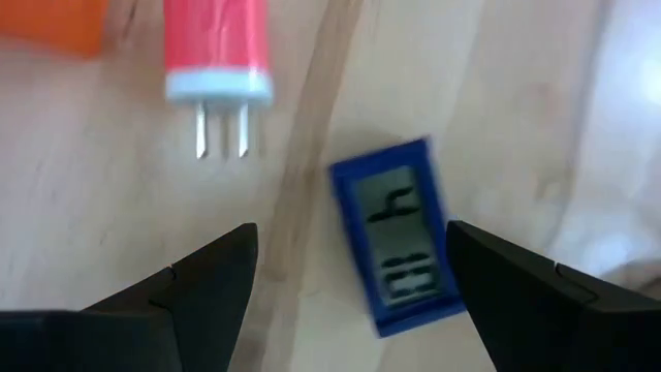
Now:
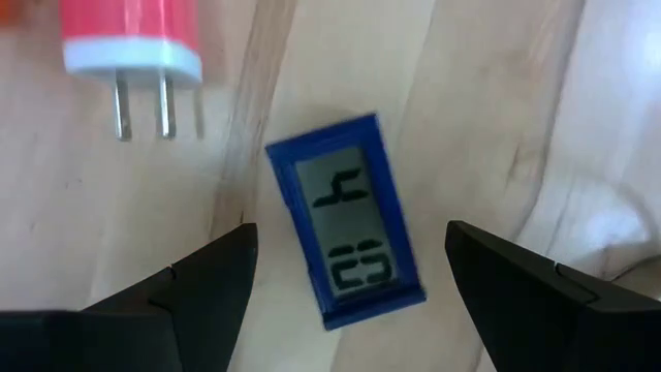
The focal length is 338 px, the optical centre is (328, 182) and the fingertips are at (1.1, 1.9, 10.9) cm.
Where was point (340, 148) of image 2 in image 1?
[394, 168]
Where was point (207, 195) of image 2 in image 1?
[266, 210]
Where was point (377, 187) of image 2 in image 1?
[425, 204]
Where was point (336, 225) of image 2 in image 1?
[388, 239]
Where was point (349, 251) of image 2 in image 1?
[399, 263]
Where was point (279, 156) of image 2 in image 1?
[341, 174]
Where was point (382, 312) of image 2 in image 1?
[429, 321]
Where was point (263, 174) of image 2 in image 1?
[320, 191]
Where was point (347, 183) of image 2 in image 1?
[399, 200]
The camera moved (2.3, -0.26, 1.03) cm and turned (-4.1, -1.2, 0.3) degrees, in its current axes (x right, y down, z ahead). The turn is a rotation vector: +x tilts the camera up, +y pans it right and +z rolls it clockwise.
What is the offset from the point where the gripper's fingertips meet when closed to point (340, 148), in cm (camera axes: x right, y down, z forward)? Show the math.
Match in image 1: (394, 168)
Lens distortion: small
Corrected for the turn = (394, 168) rotated by (4.1, 1.2, -0.3) degrees = (402, 143)
Shift in x = 402 - 340 = 62 px
Pixels from centre = 402 - 328 = 74 px
Depth = (focal length * move right - pixels from centre * move ahead) / shift = (338 * 2.3 - 74 * 1.03) / 62 = (777.4 - 76.22) / 62 = 701.18 / 62 = 11.3 cm
Right of the camera = (x - centre x) * depth / focal length = (340 - 328) * 11.3 / 338 = 0.4 cm
Down from the camera = (y - centre y) * depth / focal length = (148 - 182) * 11.3 / 338 = -1.1 cm
Offset = (right, down, depth) - fingertips = (0.4, -1.1, 11.3) - (1.1, 1.9, 10.9) = (-0.7, -3.0, 0.4) cm
Between the fingers? no
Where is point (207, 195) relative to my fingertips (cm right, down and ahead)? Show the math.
Match in image 1: (266, 210)
Lens distortion: small
Corrected for the turn = (266, 210) rotated by (4.1, 1.2, -0.3) degrees = (274, 186)
Shift in x = 274 - 207 = 67 px
Pixels from centre = 274 - 328 = -54 px
Depth = (focal length * move right - pixels from centre * move ahead) / shift = (338 * 2.3 - (-54) * 1.03) / 67 = (777.4 - (-55.62)) / 67 = 833.02 / 67 = 12.4 cm
Right of the camera = (x - centre x) * depth / focal length = (207 - 328) * 12.4 / 338 = -4.4 cm
Down from the camera = (y - centre y) * depth / focal length = (195 - 182) * 12.4 / 338 = 0.5 cm
Offset = (right, down, depth) - fingertips = (-4.4, 0.5, 12.4) - (1.1, 1.9, 10.9) = (-5.5, -1.4, 1.5) cm
Between the fingers? no
